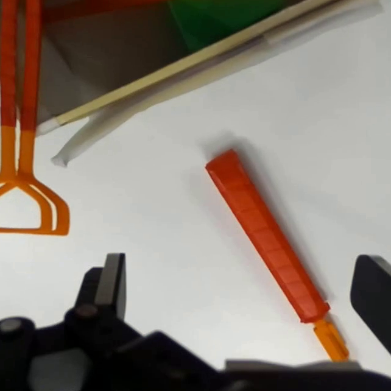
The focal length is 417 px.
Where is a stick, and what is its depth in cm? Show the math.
Position in the image: (271, 242)
Edges: (267, 266), (295, 250)
Apparent size = √((295 − 267)² + (266 − 250)²) = 32 px
Actual size ≈ 2.1 cm
Depth = focal length × actual size / apparent size = 417 × 2.1 / 32 = 27.4 cm
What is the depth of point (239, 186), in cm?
26.0
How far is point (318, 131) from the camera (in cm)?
25.6
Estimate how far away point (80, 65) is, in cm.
25.7
